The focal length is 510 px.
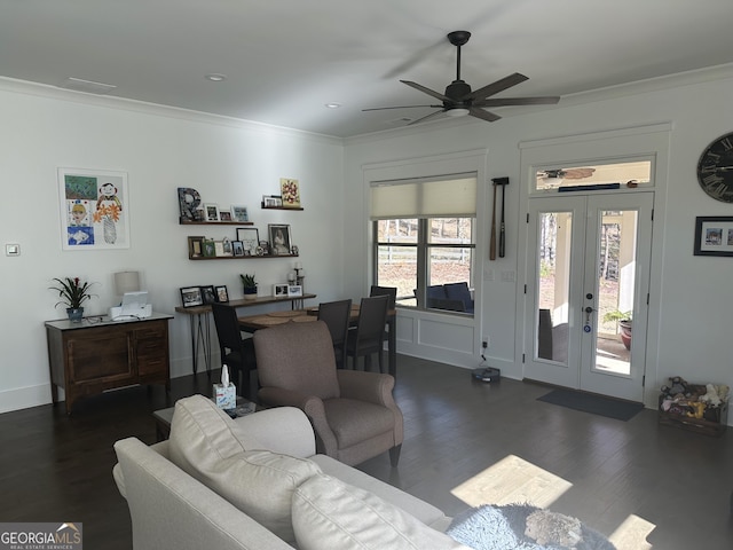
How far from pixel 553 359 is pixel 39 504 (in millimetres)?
4475

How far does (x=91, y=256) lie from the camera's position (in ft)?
16.2

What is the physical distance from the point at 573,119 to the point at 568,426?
2.90 metres

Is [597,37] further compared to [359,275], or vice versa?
[359,275]

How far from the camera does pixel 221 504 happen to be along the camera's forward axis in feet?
4.73

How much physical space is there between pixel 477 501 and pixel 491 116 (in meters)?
2.67

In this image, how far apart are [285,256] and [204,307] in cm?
133

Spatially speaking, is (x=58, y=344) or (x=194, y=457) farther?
(x=58, y=344)

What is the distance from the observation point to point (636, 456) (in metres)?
3.58

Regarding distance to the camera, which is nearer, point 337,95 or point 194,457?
point 194,457

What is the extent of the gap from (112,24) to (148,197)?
2294mm

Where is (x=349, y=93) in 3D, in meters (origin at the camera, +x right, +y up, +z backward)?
(-0.16, 1.73, -4.82)

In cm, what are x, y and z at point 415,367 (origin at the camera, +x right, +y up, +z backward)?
(58, -109, -600)

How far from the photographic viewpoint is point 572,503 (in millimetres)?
2955

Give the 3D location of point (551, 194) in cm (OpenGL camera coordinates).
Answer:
(186, 81, -511)

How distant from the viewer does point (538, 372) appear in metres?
5.34

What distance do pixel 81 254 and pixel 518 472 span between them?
4311 millimetres

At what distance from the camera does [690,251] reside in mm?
4316

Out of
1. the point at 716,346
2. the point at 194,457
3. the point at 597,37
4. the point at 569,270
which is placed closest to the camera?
the point at 194,457

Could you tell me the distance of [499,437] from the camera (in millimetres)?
3924

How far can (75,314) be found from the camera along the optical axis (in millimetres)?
4676

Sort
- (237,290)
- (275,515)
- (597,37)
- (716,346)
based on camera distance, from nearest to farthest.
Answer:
1. (275,515)
2. (597,37)
3. (716,346)
4. (237,290)

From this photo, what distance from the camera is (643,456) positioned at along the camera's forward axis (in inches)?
141
